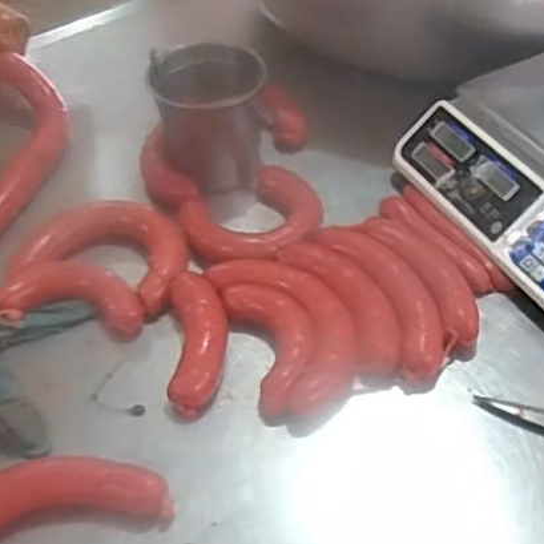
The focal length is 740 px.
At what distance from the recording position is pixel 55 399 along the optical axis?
714mm

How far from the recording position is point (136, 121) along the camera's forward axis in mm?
1256

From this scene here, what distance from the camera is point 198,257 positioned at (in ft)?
2.71

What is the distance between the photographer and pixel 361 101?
1102mm

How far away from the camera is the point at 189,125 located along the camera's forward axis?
0.88 metres

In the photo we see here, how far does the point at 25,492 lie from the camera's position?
2.062 ft

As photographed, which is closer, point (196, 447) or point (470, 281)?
point (196, 447)

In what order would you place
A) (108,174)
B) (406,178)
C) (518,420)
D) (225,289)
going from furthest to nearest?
(108,174)
(406,178)
(225,289)
(518,420)

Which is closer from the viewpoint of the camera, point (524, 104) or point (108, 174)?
point (524, 104)

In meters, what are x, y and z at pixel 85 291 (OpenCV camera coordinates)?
(-0.186, 0.020, 0.755)

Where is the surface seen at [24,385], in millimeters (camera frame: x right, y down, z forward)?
(-235, 108, 722)

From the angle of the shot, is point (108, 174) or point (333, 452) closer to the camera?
point (333, 452)

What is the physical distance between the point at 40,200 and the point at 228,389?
0.38m

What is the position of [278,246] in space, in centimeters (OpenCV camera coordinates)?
(0.8, -2.8, 80.7)

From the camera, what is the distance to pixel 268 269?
0.78 meters

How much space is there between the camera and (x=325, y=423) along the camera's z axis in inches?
27.03

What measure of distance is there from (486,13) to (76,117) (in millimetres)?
542

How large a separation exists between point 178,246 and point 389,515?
359 millimetres

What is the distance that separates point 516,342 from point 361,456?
20.4cm

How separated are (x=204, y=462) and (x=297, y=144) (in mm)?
448

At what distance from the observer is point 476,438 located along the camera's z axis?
2.193ft

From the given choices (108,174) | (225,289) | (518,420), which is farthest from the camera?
(108,174)

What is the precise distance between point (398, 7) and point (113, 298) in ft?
1.78
